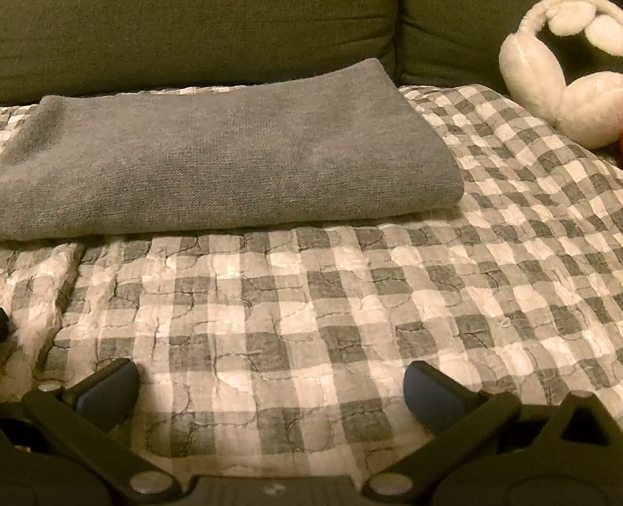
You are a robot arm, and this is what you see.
- 0.14 meters — is the quilt at [323, 297] closer than that to the camera? Format: JSON
- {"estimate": false}
- If I drew a straight line from point [417, 355] to the quilt at [323, 297], how long would it be? Report lengths in m. Format: JSON
- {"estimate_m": 0.048}
- Which sits closer to the camera, point [233, 201] or point [447, 340], in this frame? Format: JSON
- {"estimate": "point [447, 340]"}
- Is point [17, 374] set back farther from the camera than point [103, 257]? Format: JSON
- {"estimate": false}
- Report the point-to-point distance between point [447, 340] and point [17, 374]. Report lengths in m. Format: JSON
- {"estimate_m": 0.177}
- How far does the camera sit from point [417, 355]? Report lengths in m. Format: JSON
- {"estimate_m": 0.157}
- Between point [106, 308] and point [584, 237], which is further from where the shot was taken? Format: JSON
- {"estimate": "point [584, 237]"}
